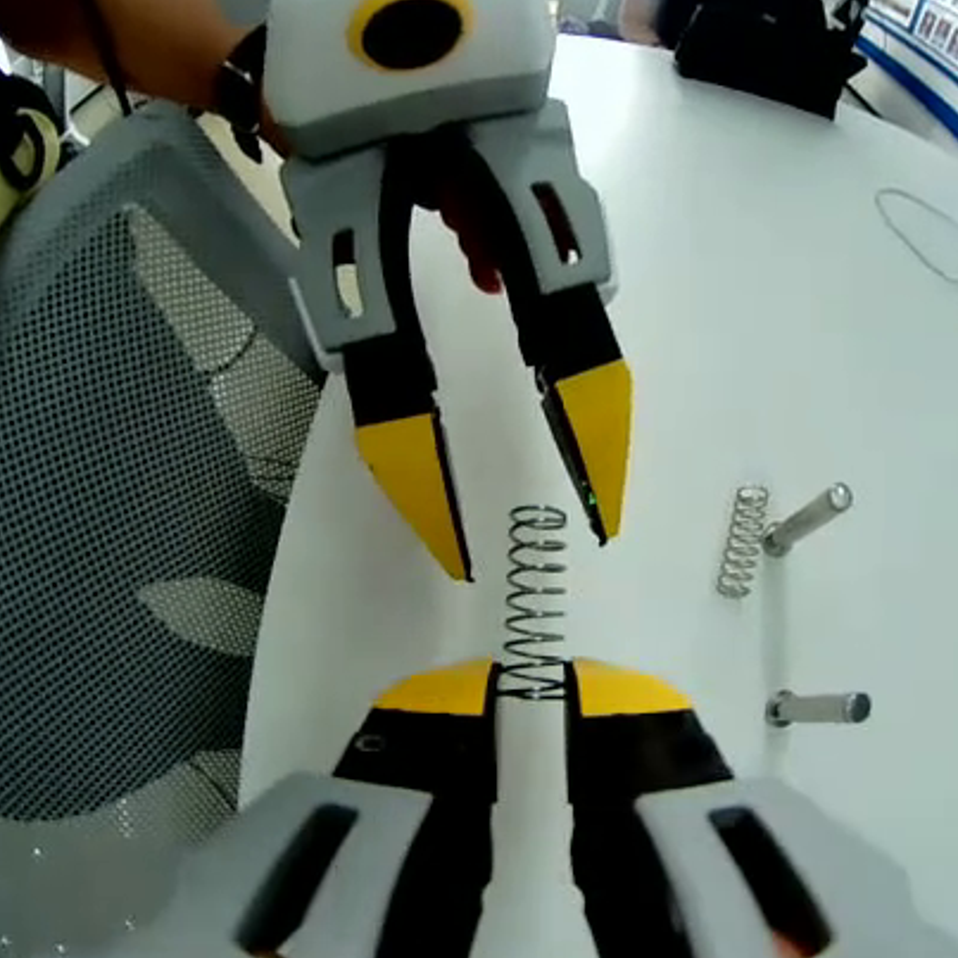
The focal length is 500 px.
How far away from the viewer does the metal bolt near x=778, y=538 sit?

20.3 cm

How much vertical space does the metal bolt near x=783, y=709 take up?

5.8 cm

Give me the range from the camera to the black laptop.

44.2 cm

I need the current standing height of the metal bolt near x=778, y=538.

5.8 cm

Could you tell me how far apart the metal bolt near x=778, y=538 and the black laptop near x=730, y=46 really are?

57.6 cm

